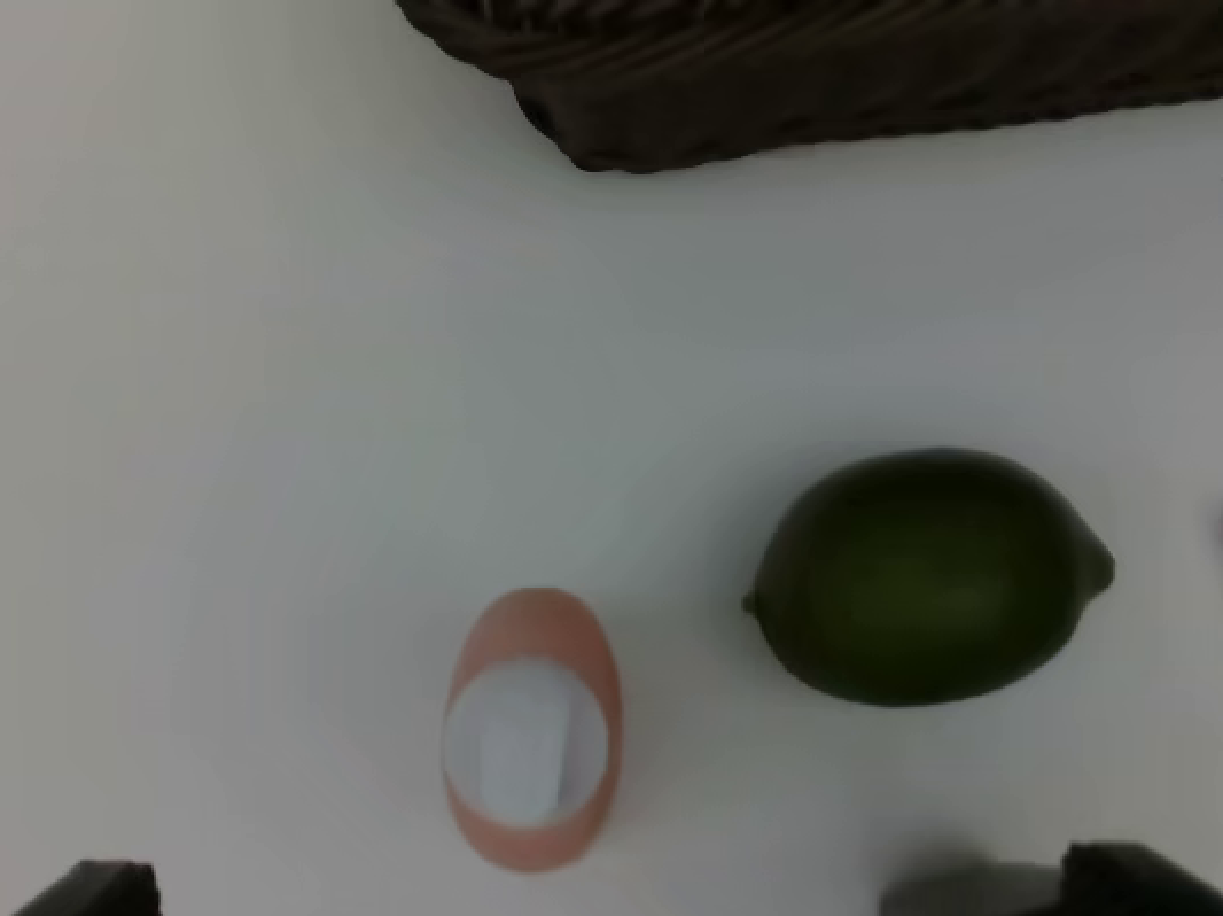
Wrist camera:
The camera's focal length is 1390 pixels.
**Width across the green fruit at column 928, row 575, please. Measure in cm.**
6.8 centimetres

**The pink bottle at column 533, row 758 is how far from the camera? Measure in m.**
0.224 metres

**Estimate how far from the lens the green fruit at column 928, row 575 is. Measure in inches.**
11.5 inches

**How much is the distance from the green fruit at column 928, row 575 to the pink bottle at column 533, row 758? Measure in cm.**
11.0 centimetres

